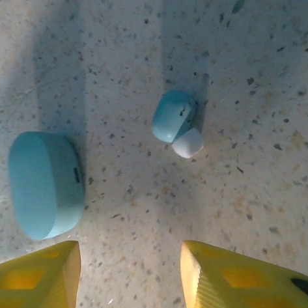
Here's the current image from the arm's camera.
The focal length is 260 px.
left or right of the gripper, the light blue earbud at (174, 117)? My answer: right.
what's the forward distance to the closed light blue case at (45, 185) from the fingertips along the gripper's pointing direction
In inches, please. 1.6 inches in the pointing direction.
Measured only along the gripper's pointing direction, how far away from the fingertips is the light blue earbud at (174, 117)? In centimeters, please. Estimated 2.7 centimeters.
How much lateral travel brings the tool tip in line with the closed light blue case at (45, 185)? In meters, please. Should be 0.042 meters to the left.
